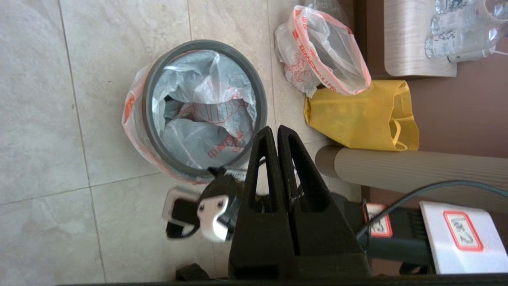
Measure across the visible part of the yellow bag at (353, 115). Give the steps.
Physical size: about 37.3 cm
Edges: (304, 115), (412, 115)
Apparent size = 412 - 304 = 108 px
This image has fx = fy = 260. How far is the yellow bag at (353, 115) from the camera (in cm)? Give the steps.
Depth = focal length * physical size / apparent size = 260 * 37.3 / 108 = 89.8 cm
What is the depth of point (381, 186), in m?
0.892
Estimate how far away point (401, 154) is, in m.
0.850
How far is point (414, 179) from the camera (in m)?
0.792
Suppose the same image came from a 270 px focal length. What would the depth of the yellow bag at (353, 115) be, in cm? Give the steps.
Depth = focal length * physical size / apparent size = 270 * 37.3 / 108 = 93.2 cm
